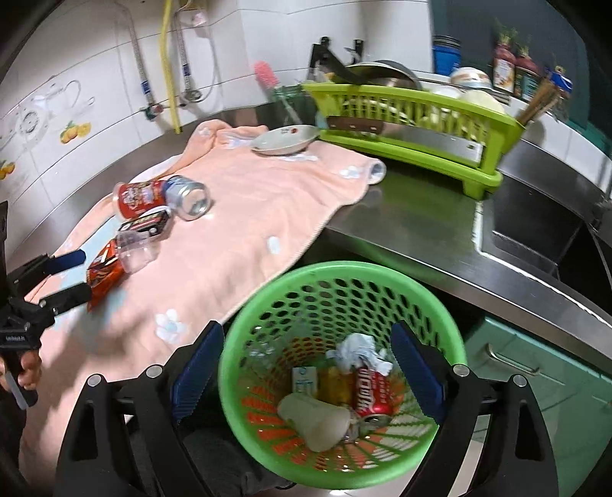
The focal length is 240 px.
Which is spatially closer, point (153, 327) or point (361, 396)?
point (153, 327)

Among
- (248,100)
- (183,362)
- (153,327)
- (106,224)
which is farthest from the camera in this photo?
(248,100)

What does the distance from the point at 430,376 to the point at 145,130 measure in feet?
2.61

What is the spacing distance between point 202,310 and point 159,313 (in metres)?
0.06

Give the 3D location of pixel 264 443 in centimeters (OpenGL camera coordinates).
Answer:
(-3.9, -17.8, -17.5)

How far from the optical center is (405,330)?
9.8 centimetres

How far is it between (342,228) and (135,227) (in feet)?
1.08

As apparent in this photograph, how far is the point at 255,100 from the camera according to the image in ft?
1.99

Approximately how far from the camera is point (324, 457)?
0.21m

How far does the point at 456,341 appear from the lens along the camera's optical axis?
0.692 ft

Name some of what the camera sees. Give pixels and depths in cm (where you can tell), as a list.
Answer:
- plate [285,140]: 58.2 cm
- green dish rack [408,152]: 36.5 cm
- clear plastic cup [134,249]
- sink [536,226]
- red can [369,394]: 31.2 cm
- green mesh basket [451,333]

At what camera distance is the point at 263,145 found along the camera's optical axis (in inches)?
22.28

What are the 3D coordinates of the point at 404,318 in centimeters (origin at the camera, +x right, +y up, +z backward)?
(13.8, -8.1, -29.9)

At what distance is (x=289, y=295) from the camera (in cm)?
31.4

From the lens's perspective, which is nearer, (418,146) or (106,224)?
(418,146)

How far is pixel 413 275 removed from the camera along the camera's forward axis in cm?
28.2

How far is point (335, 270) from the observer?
0.31 m

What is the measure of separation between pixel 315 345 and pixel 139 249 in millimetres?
339
